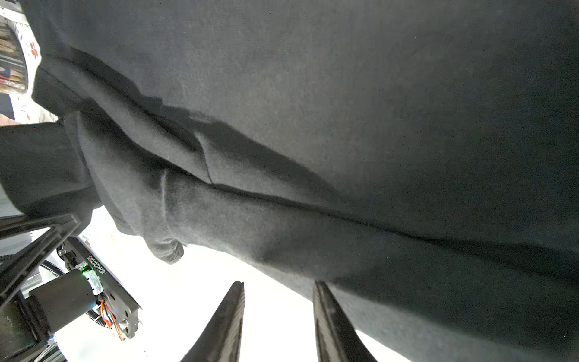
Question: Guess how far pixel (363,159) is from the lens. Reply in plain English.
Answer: Relative to the camera, pixel (363,159) sits at a depth of 9.6 cm.

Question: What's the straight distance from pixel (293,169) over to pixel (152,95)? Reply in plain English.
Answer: The 3D distance between pixel (293,169) and pixel (152,95) comes to 11.3 cm.

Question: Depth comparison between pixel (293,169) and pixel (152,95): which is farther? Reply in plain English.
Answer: Measured from the camera, the farther of pixel (293,169) and pixel (152,95) is pixel (152,95).

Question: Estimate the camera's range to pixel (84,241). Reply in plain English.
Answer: Pixel (84,241) is at a depth of 31.8 cm.

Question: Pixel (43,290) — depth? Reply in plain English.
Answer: The range from the camera to pixel (43,290) is 26.9 cm.

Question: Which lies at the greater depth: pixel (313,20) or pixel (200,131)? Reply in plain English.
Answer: Out of pixel (313,20) and pixel (200,131), the one further from the camera is pixel (200,131).

